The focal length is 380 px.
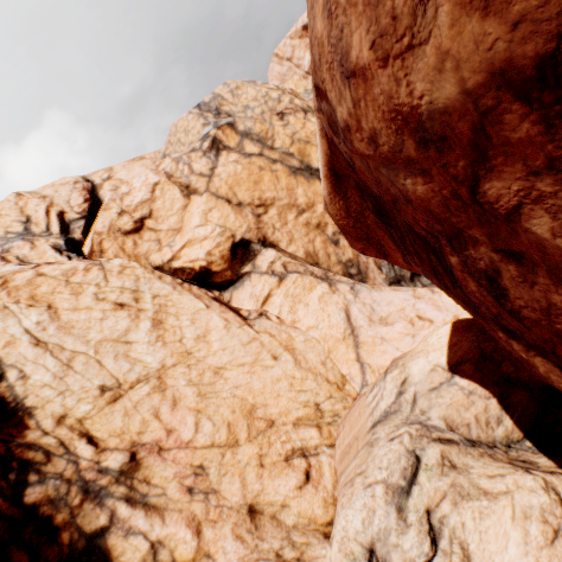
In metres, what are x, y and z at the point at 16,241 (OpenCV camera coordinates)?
(-15.48, -2.42, 22.64)

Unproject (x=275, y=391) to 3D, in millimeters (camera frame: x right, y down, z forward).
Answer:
(-198, 4546, 16308)

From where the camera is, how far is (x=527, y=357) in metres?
3.83

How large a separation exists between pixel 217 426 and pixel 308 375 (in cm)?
436

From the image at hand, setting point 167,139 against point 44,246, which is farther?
point 167,139

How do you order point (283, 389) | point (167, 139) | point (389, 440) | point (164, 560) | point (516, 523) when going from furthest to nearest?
1. point (167, 139)
2. point (283, 389)
3. point (164, 560)
4. point (389, 440)
5. point (516, 523)

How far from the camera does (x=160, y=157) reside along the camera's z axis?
1114 inches

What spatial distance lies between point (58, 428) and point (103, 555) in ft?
14.0

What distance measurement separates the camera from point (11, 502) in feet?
37.3

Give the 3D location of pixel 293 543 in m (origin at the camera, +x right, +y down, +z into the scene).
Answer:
(0.39, 7.74, 12.01)

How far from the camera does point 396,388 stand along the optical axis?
39.4 ft

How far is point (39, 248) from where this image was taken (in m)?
22.4

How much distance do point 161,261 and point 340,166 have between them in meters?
19.5

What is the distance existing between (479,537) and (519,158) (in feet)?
33.4

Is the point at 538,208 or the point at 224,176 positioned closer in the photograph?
the point at 538,208

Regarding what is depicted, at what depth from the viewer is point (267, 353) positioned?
1744cm

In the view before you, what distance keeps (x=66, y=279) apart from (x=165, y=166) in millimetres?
10528

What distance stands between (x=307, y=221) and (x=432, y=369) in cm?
1421

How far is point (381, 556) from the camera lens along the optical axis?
9230 millimetres

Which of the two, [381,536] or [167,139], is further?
[167,139]

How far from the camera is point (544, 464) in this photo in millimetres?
10204

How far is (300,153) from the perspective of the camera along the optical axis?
24959 millimetres

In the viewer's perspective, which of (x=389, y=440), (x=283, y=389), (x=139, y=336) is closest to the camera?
(x=389, y=440)
